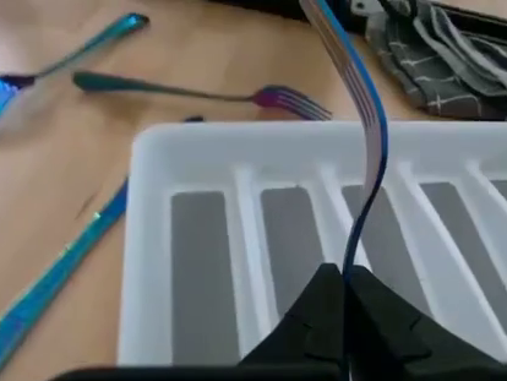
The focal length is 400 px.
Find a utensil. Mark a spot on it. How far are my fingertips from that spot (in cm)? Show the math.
Where the fingertips would meet: pixel (341, 288), depth ≈ 10.9 cm
Utensil: pixel (279, 97), depth ≈ 34.1 cm
Forward = object depth - fingertip depth = 34.1 - 10.9 = 23.2 cm
Right of the fingertips ≈ -3.0 cm
Down from the fingertips ≈ -12.5 cm
Straight-line distance = √(forward² + right² + down²) = √(23.2² + (-3.0)² + (-12.5)²) = 26.5 cm
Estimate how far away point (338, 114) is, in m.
0.343
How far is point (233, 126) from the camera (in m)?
0.243
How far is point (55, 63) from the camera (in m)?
0.333
